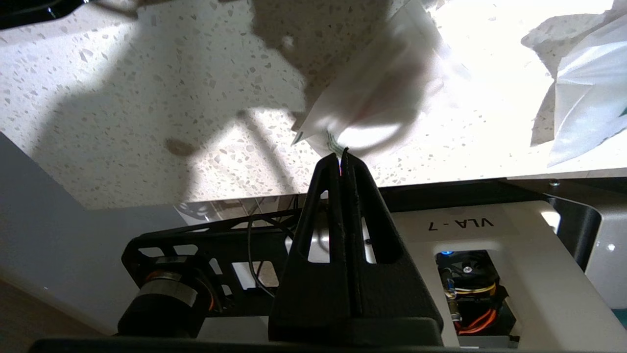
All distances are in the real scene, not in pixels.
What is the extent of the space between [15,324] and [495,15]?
137.6cm

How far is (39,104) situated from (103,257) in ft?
3.692

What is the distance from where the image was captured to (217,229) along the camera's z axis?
0.381 m

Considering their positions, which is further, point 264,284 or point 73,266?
point 73,266

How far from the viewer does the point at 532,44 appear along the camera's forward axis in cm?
15.5

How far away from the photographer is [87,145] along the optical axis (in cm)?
22.4

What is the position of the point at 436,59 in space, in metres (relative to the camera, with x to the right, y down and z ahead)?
(0.063, -0.061, 0.161)

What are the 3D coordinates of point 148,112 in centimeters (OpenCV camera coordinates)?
(-10.4, -4.2, 20.1)

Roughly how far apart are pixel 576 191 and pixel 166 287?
0.453 metres

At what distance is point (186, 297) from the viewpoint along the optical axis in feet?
1.200

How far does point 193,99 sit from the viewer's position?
0.192 m

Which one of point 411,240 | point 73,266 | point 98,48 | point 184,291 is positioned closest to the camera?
point 98,48

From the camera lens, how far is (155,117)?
0.668ft

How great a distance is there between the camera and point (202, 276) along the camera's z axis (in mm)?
389

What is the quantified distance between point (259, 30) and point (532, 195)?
1.048 feet

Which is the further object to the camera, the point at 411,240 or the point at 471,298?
the point at 471,298

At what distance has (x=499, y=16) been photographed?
0.149 m
